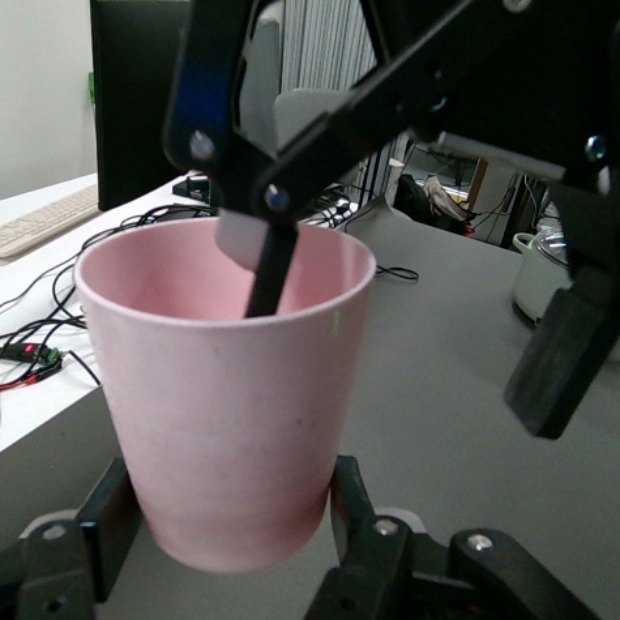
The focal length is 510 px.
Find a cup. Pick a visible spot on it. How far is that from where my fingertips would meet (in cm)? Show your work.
Where the fingertips would meet: at (236, 503), depth ~ 16.4 cm
Cup: at (232, 411), depth ~ 9.9 cm
Forward = object depth - fingertip depth = 9.9 - 16.4 = -6.5 cm
Right of the fingertips ~ 0.3 cm
Down from the fingertips ~ -4.3 cm
Straight-line distance = sqrt(forward**2 + right**2 + down**2) = sqrt((-6.5)**2 + 0.3**2 + (-4.3)**2) = 7.8 cm
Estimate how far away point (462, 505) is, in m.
0.590
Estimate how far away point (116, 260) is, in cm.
12.9
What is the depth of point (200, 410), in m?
0.099
